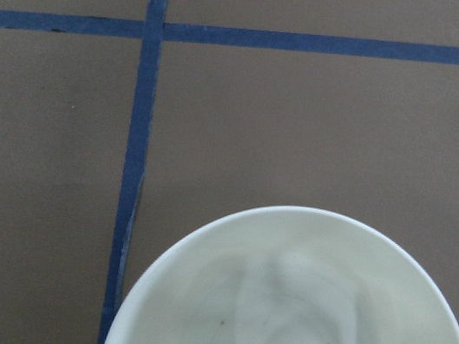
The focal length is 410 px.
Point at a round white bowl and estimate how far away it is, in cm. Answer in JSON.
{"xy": [307, 285], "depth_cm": 17.5}
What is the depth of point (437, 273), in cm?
18.7
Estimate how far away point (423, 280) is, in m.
0.16
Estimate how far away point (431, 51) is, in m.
0.21
